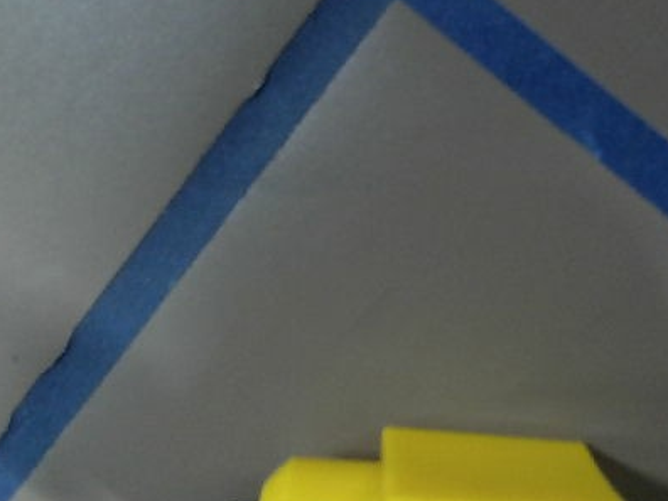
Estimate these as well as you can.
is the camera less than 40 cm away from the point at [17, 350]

Yes

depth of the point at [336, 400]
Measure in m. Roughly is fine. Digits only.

0.15

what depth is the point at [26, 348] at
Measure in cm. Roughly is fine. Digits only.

15

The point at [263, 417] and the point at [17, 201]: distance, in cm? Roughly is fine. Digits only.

6

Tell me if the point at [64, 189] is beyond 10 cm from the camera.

Yes

